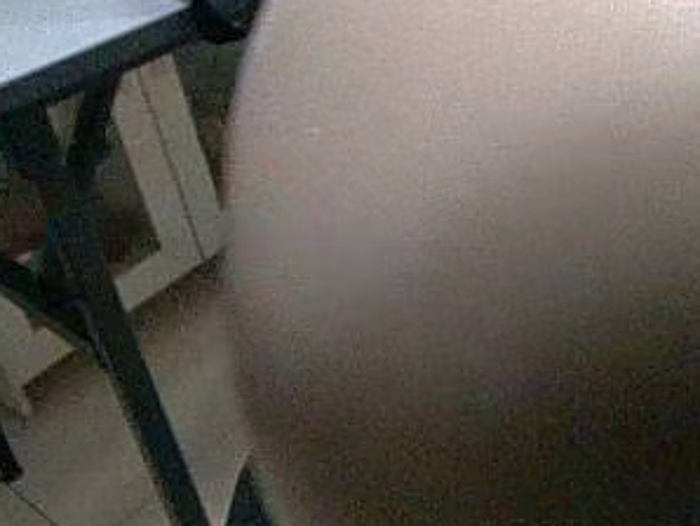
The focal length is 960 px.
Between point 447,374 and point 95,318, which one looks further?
point 95,318

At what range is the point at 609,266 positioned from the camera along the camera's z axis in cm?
6.6

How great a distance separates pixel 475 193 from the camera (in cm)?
7.0

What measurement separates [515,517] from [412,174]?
0.092 ft

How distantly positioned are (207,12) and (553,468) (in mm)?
528

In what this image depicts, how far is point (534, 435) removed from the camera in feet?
0.242

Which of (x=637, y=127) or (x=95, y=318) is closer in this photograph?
(x=637, y=127)

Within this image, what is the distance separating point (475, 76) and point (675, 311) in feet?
0.074

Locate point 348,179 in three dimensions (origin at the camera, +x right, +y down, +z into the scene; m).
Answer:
(0.000, -0.007, 0.077)

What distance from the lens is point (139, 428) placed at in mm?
731

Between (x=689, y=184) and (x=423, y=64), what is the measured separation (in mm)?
22

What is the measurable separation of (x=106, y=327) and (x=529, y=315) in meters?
0.635

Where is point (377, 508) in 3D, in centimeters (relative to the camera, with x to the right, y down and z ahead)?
(0.2, 2.1, 8.3)

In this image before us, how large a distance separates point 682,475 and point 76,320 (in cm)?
67.7

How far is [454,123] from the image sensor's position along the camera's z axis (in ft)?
0.232

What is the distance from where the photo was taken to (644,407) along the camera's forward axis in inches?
2.69

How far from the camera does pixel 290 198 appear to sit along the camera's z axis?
8.2cm

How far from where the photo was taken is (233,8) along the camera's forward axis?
22.91 inches

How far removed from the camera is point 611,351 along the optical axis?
6.9cm

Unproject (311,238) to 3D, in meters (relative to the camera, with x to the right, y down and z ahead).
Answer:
(-0.003, -0.002, 0.081)
